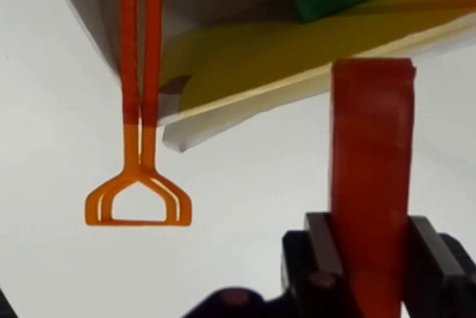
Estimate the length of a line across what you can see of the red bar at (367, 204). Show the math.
True size: about 2.0 cm
Edges: (330, 204), (407, 205)
Size in the image = sqrt((407 - 330)^2 + (205 - 204)^2) = 77 px
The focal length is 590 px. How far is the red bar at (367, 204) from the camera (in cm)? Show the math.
Depth = focal length * true size / size in the image = 590 * 2.0 / 77 = 15.3 cm
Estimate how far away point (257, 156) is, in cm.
37.4
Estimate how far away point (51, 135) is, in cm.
36.4
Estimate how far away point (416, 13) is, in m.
0.24
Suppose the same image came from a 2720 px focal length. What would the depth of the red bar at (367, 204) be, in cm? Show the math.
Depth = focal length * true size / size in the image = 2720 * 2.0 / 77 = 70.6 cm
